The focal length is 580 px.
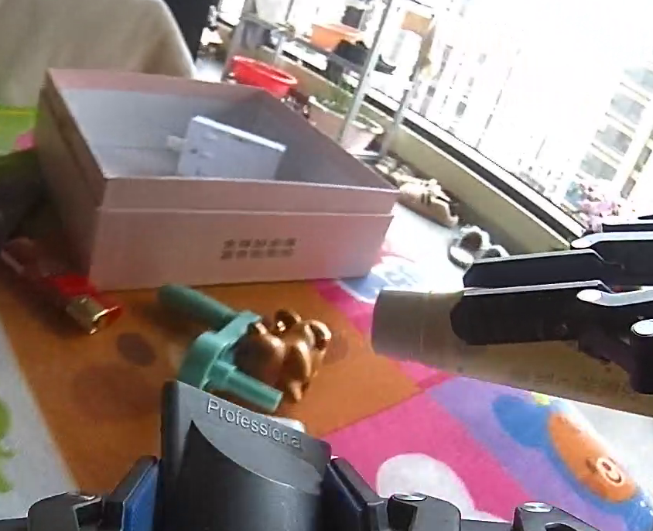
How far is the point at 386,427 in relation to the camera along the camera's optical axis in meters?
0.285

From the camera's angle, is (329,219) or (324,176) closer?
(329,219)

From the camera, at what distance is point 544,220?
2.104 m

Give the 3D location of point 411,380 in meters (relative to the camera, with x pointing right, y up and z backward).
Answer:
(0.049, -0.064, -0.325)

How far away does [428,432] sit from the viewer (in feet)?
0.955

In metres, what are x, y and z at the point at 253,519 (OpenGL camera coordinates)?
(-0.014, -0.050, -0.106)

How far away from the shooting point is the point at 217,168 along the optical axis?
0.440 m

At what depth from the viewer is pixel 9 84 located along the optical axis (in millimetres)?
476

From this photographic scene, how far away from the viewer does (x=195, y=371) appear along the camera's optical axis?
240 mm

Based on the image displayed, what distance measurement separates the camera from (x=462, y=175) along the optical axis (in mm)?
2279

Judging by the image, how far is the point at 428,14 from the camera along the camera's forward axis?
2.205 m

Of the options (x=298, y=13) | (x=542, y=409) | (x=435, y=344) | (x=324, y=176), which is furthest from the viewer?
(x=298, y=13)

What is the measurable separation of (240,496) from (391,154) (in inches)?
100.01

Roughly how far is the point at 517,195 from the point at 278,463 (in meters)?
2.222

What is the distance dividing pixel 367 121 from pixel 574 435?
2293mm

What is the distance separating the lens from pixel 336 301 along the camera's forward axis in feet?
1.217

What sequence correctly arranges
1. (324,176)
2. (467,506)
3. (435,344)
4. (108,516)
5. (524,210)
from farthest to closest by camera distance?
(524,210), (324,176), (467,506), (435,344), (108,516)

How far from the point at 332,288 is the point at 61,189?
0.186 meters

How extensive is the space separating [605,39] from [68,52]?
2297 millimetres

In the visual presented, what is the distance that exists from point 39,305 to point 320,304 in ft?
0.556

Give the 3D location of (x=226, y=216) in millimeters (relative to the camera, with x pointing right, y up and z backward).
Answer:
(-54, 27, -312)

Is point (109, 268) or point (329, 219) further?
point (329, 219)

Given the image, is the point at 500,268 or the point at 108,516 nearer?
the point at 108,516
